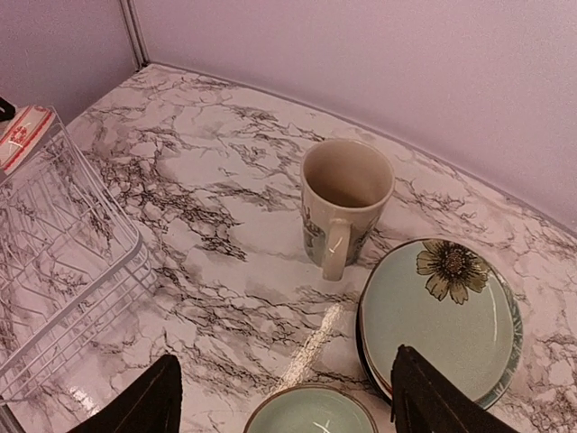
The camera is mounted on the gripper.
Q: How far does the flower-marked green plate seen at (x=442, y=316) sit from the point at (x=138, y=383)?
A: 331 millimetres
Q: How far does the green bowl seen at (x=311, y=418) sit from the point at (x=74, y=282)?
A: 352 millimetres
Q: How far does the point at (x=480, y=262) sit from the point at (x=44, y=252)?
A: 621 millimetres
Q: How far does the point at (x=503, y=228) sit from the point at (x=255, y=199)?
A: 393 millimetres
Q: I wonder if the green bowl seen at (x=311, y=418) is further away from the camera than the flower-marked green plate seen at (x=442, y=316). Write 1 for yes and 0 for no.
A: 0
